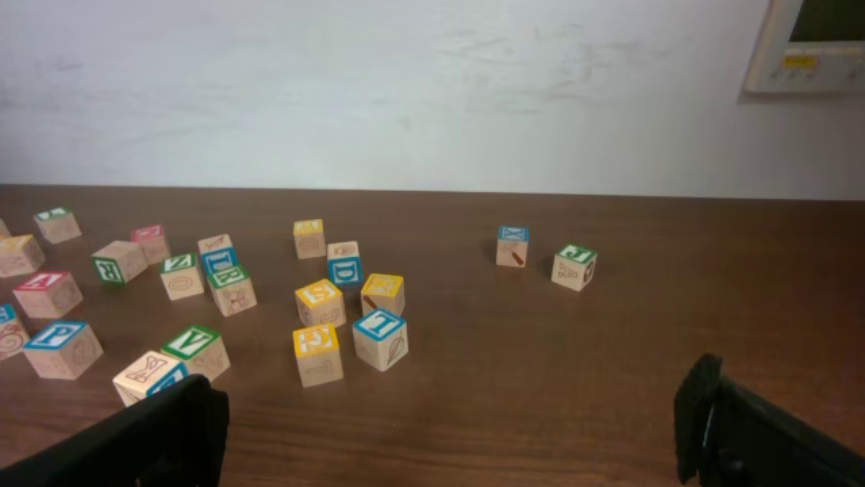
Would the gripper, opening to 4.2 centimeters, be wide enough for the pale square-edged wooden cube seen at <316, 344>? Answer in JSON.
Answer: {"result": true}
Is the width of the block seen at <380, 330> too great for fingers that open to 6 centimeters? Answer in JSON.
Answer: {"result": false}
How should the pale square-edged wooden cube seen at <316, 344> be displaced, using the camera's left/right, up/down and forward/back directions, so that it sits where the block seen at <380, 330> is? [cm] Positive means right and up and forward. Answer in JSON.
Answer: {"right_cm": 4.4, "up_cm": 0.7, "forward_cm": 1.2}
